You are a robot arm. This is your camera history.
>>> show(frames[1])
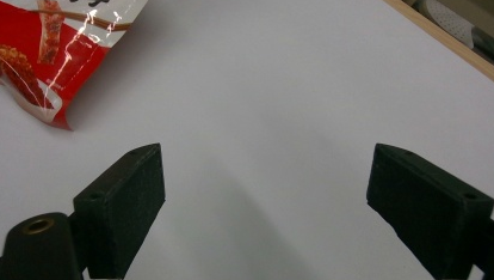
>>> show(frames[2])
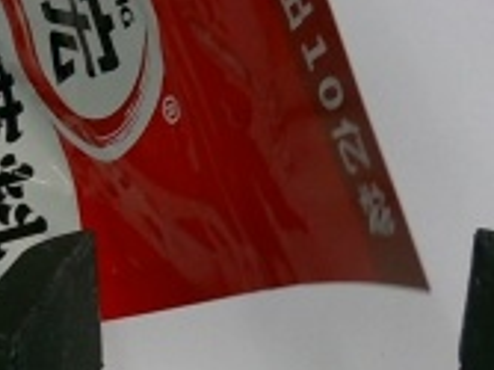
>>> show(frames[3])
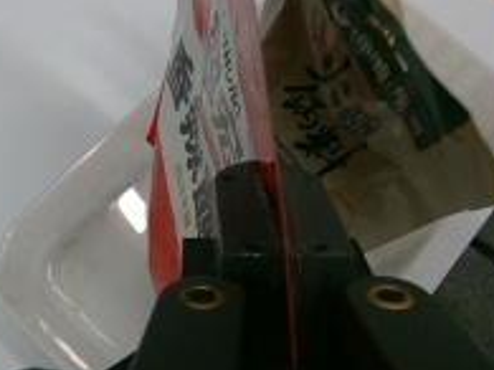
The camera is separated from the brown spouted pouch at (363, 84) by 0.23m.
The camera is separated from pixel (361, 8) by 0.19m.
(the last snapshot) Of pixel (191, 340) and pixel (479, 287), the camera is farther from pixel (479, 287).
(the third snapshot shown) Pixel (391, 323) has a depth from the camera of 0.07m.
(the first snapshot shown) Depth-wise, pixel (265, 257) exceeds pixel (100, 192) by 0.08m.
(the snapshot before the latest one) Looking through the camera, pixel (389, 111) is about 0.32m away.
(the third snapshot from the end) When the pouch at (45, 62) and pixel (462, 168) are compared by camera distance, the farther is pixel (462, 168).
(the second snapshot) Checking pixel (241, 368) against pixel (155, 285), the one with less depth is pixel (155, 285).
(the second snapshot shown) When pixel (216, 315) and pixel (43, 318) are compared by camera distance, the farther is pixel (216, 315).
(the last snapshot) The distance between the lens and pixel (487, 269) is 1.06m.
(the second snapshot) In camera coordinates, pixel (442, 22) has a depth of 0.35m.
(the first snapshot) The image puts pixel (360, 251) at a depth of 0.16m.
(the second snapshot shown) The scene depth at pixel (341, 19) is 0.33m.
